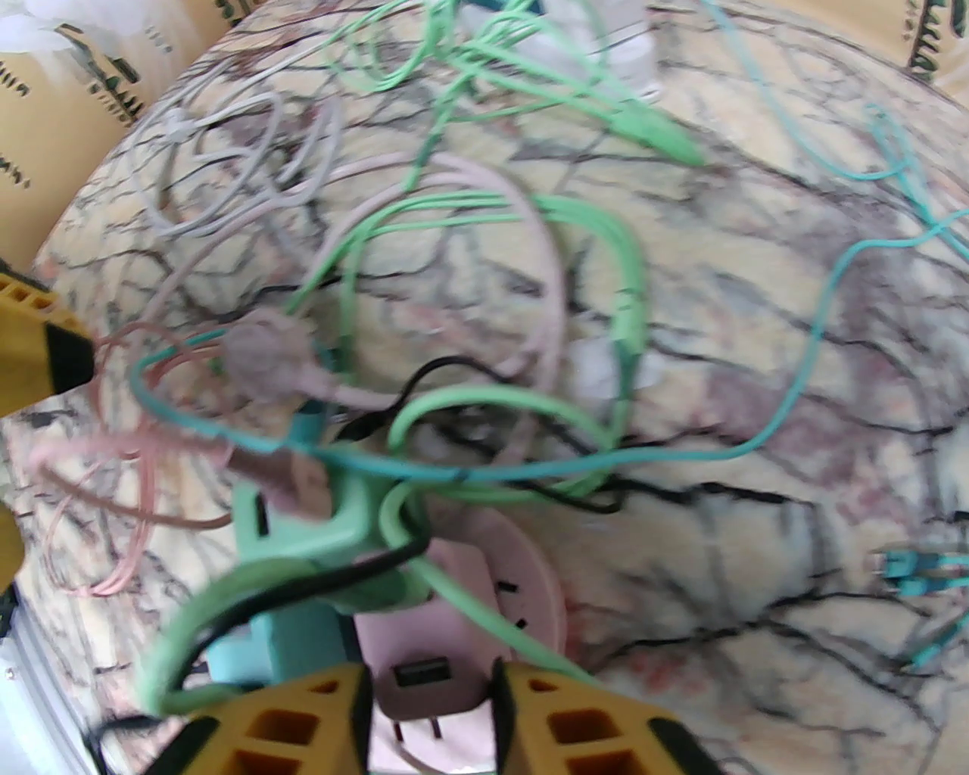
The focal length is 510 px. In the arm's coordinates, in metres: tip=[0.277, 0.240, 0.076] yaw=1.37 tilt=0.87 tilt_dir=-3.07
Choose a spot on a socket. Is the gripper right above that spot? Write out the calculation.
Socket: pixel (534, 583)
Going straight down, the gripper lands at: (453, 641)
Gap right in the image ≈ 0.008 m
Gap up in the image ≈ 0.010 m
Image right, in the arm's axes = (cos(yaw), sin(yaw)) = (cos(1.37), sin(1.37)) = (0.199, 0.980)
Image up, in the arm's axes = (-sin(yaw), cos(yaw)) = (-0.980, 0.199)
Move = gap right * image right + gap up * image up = 0.008 * (0.199, 0.980) + 0.010 * (-0.980, 0.199) = (-0.008, 0.010) m
Target = tip + move = (0.277, 0.240) + (-0.008, 0.010) = (0.269, 0.250) m
Length of the move = sqrt((-0.008)^2 + 0.010^2) = 0.013 m
Lined up (within 0.02 m)? 0.013 < 0.02, so yes
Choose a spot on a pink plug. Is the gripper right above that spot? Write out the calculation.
Pink plug: pixel (422, 699)
Going straight down, the gripper lands at: (453, 641)
Gap right in the image ≈ -0.007 m
Gap up in the image ≈ -0.013 m
Image right, in the arm's axes = (cos(yaw), sin(yaw)) = (cos(1.37), sin(1.37)) = (0.199, 0.980)
Image up, in the arm's axes = (-sin(yaw), cos(yaw)) = (-0.980, 0.199)
Move = gap right * image right + gap up * image up = -0.007 * (0.199, 0.980) + (-0.013) * (-0.980, 0.199) = (0.011, -0.009) m
Target = tip + move = (0.277, 0.240) + (0.011, -0.009) = (0.288, 0.231) m
Length of the move = sqrt(0.011^2 + (-0.009)^2) = 0.014 m
Lined up (within 0.02 m)? 0.014 < 0.02, so yes
